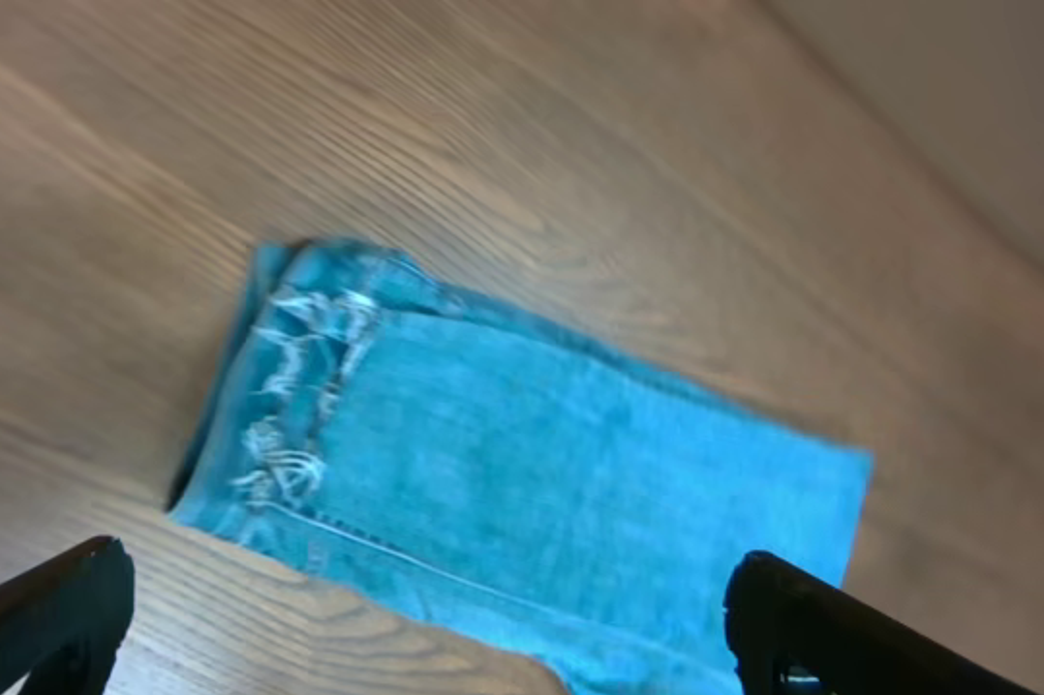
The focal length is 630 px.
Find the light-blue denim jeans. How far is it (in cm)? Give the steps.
Position in the image: (473, 465)
Edge pixels: (456, 630), (583, 337)
Apparent span = √((583 - 456)² + (630 - 337)²) = 319 px
True span ≈ 21.9 cm
Depth = focal length · true span / apparent span = 630 · 21.9 / 319 = 43.3 cm
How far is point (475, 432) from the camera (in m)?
0.423
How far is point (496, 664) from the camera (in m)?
0.433
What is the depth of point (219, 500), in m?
0.354
